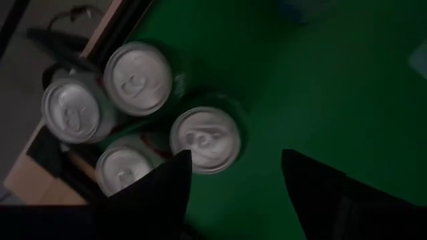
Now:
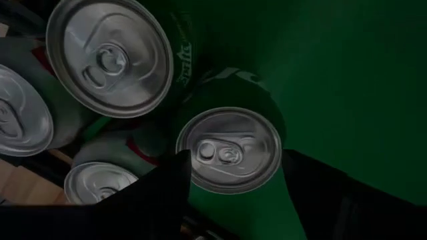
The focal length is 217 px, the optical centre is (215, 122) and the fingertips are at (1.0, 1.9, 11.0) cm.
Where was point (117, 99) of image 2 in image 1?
[138, 103]
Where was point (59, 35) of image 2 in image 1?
[111, 68]
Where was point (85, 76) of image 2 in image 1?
[122, 89]
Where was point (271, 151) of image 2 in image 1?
[233, 139]
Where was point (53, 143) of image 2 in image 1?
[95, 135]
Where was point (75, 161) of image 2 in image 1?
[106, 150]
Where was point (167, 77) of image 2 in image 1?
[167, 90]
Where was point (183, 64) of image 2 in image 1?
[178, 84]
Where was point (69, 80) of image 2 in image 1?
[113, 92]
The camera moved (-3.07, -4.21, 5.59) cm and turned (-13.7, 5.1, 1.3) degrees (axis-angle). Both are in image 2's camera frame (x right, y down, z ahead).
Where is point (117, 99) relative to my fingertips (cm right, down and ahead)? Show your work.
Same point in image 1: (138, 103)
Lens distortion: small
Without the rotation = (138, 103) rotated by (13.7, -5.1, -1.3) degrees = (110, 49)
Parallax in y = 49 - 99 = -50 px
Pixels from centre = 49 - 122 = -73 px
Depth = (focal length * move down - pixels from centre * move ahead) / parallax = (217 * (-4.21) - (-73) * 5.59) / (-50) = (-913.57 - (-408.07)) / (-50) = -505.5 / (-50) = 10.1 cm
Right of the camera = (x - centre x) * depth / focal length = (117 - 215) * 10.1 / 217 = -4.6 cm
Down from the camera = (y - centre y) * depth / focal length = (99 - 122) * 10.1 / 217 = -1.1 cm
From the fingertips = (right, down, depth) - fingertips = (-4.6, -1.1, 10.1) - (1.0, 1.9, 11.0) = (-5.6, -3.0, -0.9) cm
Would the fingertips close on that exact spot? no
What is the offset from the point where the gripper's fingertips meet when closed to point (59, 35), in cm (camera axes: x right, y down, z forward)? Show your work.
Same point in image 1: (111, 68)
Lens distortion: small
Without the rotation = (111, 68) rotated by (13.7, -5.1, -1.3) degrees = (72, 7)
Parallax in y = 7 - 35 = -28 px
Pixels from centre = 7 - 122 = -115 px
Depth = (focal length * move down - pixels from centre * move ahead) / parallax = (217 * (-4.21) - (-115) * 5.59) / (-28) = (-913.57 - (-642.85)) / (-28) = -270.72 / (-28) = 9.7 cm
Right of the camera = (x - centre x) * depth / focal length = (59 - 215) * 9.7 / 217 = -7.0 cm
Down from the camera = (y - centre y) * depth / focal length = (35 - 122) * 9.7 / 217 = -3.9 cm
From the fingertips = (right, down, depth) - fingertips = (-7.0, -3.9, 9.7) - (1.0, 1.9, 11.0) = (-8.0, -5.8, -1.3) cm
Would the fingertips close on that exact spot? no
